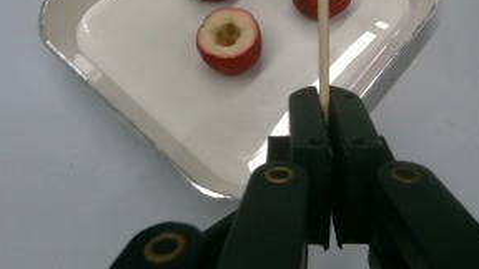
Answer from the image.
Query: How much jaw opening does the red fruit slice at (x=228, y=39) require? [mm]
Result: around 28 mm
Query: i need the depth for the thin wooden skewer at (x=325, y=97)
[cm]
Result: around 10 cm
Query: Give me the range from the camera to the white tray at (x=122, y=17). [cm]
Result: around 19 cm
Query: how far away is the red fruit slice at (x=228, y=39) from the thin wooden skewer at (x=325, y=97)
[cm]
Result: around 8 cm
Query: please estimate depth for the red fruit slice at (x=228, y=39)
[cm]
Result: around 16 cm
